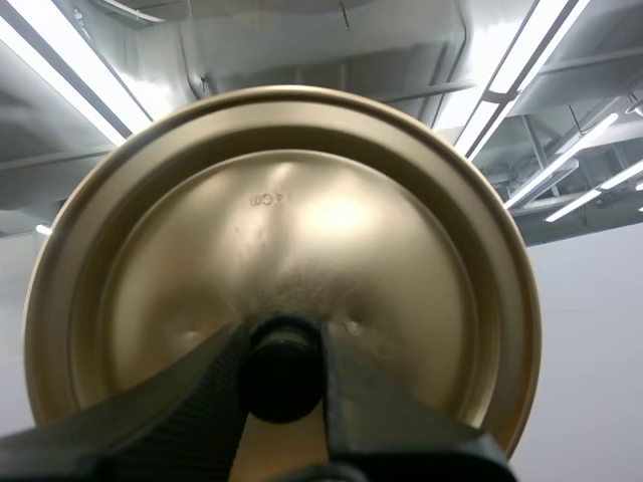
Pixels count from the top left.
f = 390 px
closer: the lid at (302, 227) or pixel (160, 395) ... pixel (160, 395)
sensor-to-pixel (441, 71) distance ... 196 centimetres
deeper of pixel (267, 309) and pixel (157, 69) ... pixel (157, 69)
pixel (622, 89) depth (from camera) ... 247 centimetres
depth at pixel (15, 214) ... 291 centimetres
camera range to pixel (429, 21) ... 176 centimetres
